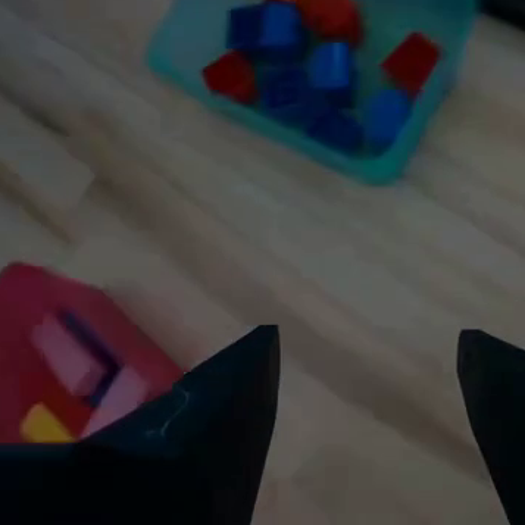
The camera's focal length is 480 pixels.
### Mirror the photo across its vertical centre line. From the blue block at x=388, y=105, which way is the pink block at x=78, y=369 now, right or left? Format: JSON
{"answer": "right"}

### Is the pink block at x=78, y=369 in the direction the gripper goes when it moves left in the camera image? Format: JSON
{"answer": "yes"}

